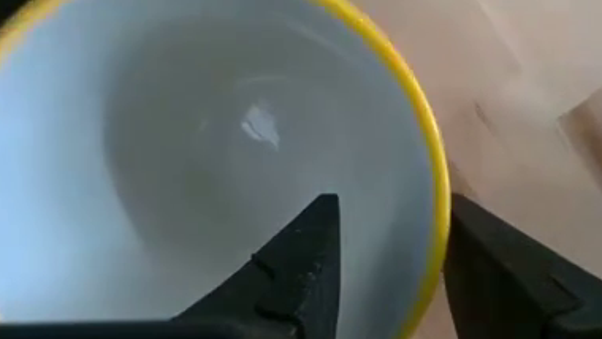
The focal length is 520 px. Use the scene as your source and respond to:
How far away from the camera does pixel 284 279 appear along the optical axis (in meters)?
0.07

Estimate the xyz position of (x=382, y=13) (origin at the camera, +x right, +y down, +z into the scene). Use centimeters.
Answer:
(3.0, -5.8, 18.5)

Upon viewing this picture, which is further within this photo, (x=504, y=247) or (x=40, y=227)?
(x=40, y=227)

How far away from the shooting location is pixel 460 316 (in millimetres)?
92

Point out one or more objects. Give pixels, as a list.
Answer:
- yellow-rimmed white mug (148, 127)

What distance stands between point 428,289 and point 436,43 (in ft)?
0.38

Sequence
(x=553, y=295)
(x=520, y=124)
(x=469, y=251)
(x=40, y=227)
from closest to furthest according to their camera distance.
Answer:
(x=553, y=295), (x=469, y=251), (x=40, y=227), (x=520, y=124)

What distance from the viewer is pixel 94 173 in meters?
0.12

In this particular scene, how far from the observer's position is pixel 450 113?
18.8cm

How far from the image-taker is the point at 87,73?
109 mm

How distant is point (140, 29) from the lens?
0.352ft

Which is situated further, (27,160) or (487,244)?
(27,160)

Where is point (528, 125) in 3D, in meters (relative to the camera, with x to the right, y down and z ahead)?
(0.085, -0.016, 0.186)

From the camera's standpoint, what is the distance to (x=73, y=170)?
0.12 metres

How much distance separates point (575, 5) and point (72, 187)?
0.575 feet

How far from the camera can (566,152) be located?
0.609ft

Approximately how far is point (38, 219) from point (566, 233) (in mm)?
173

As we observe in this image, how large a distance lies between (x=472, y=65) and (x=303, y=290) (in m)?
0.14
